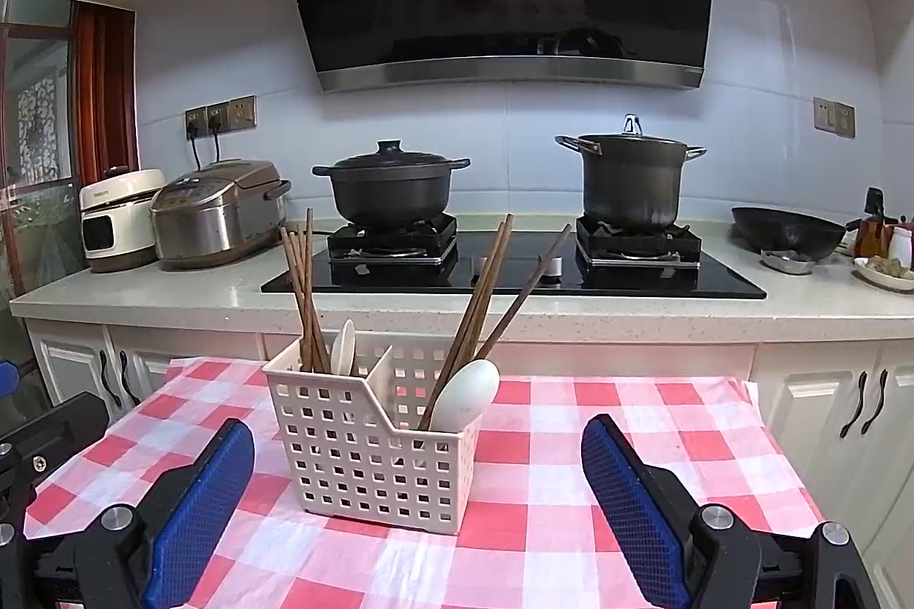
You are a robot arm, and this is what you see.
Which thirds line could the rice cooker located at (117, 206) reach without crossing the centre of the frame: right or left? left
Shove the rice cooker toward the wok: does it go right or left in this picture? right
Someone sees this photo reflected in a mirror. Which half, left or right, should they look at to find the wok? left
